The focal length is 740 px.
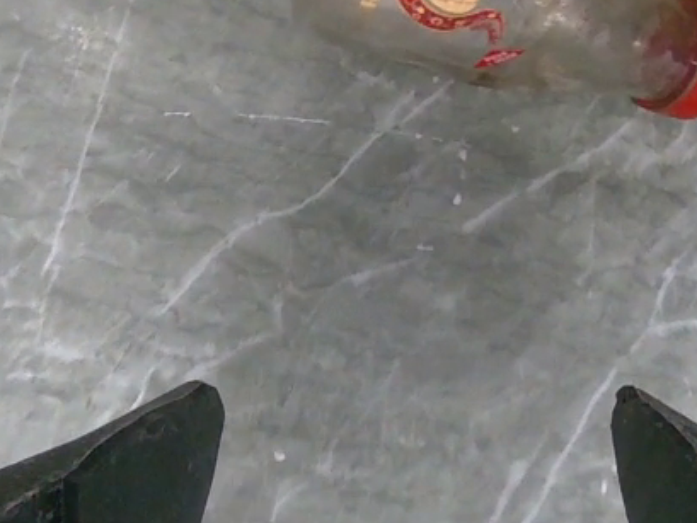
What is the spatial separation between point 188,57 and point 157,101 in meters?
0.017

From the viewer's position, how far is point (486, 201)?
259mm

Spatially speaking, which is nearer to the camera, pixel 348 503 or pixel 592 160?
pixel 348 503

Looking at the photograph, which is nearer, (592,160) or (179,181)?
(179,181)

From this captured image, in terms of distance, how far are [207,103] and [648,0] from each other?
0.143 m

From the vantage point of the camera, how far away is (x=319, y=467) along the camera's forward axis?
23.9 cm

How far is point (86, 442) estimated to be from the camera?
0.111 metres

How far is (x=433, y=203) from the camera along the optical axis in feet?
0.834

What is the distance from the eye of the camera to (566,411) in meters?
0.258

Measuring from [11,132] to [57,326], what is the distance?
0.058 metres

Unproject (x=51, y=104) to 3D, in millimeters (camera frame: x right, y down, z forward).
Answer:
(-86, -46, 233)

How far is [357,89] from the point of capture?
0.828ft

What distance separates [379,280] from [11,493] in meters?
0.166

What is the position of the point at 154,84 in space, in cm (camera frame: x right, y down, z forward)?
(-5.8, -5.4, 23.9)

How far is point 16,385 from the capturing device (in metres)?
0.224

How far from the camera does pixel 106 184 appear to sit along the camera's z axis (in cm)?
23.4

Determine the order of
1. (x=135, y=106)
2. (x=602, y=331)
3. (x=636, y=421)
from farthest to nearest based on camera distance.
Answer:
(x=602, y=331) → (x=135, y=106) → (x=636, y=421)

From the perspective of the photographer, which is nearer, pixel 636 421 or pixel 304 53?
pixel 636 421

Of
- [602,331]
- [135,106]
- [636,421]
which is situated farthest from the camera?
[602,331]

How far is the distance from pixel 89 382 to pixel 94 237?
0.043 metres

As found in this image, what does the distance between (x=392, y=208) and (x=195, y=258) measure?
6.6 cm

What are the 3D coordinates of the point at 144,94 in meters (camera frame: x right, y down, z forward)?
(-0.061, -0.051, 0.239)

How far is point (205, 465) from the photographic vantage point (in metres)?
0.143
